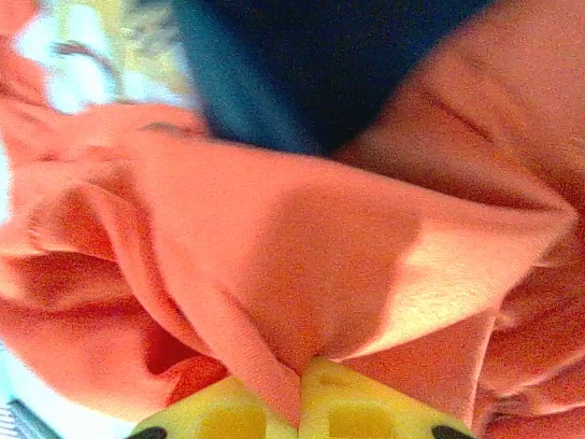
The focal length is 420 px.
- camera range to point x=157, y=438 (m): 0.061
- point x=560, y=320 observed depth (m): 0.108
- range delta point x=471, y=347 minus point x=314, y=421 (m): 0.041
